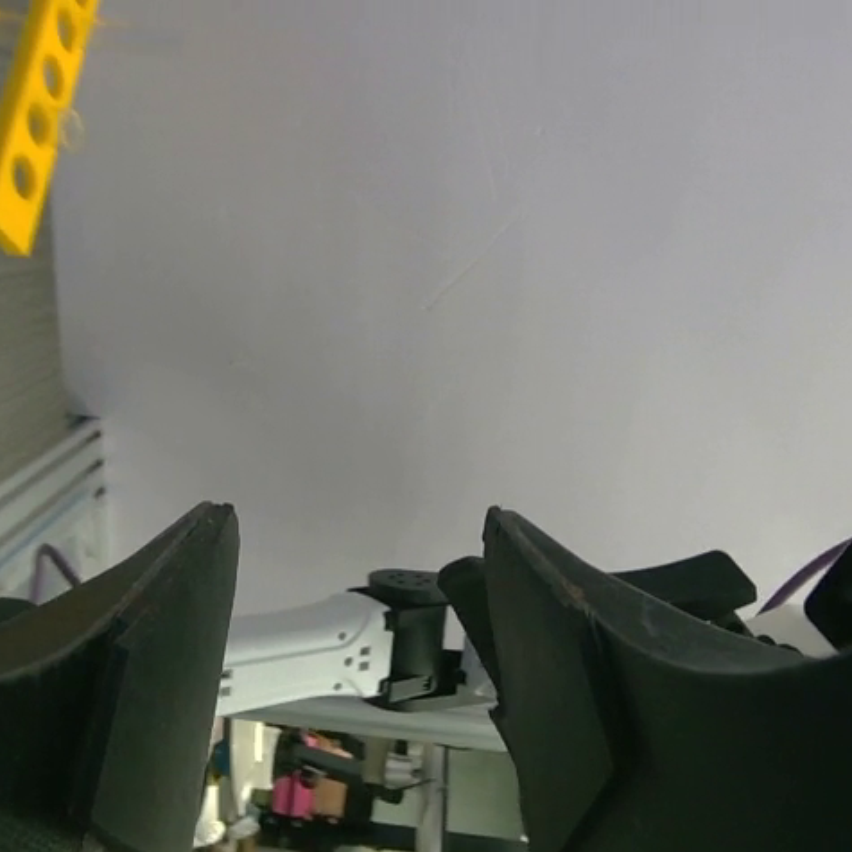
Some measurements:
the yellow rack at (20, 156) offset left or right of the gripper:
left: 17.5 centimeters
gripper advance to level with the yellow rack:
25.7 centimeters
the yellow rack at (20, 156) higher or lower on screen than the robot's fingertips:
higher
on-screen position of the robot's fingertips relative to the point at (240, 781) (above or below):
above
